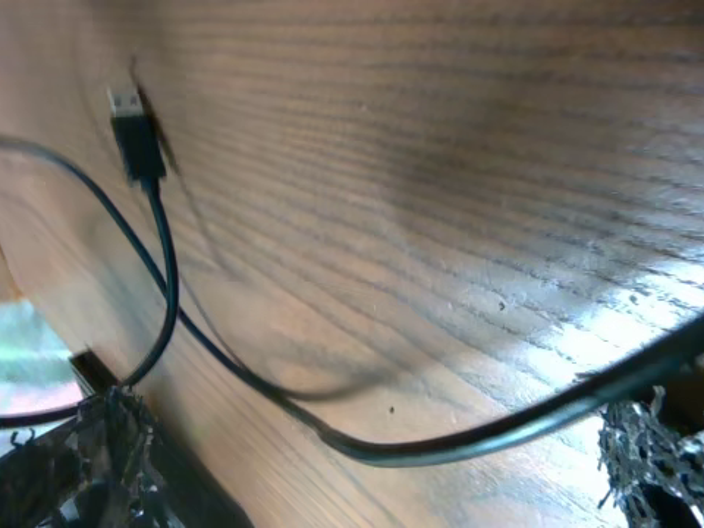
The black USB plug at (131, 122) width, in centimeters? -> It measures about 1.5 centimeters.
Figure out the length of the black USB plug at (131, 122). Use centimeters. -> around 4.4 centimeters
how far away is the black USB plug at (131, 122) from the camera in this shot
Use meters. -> Somewhere near 0.193 meters.
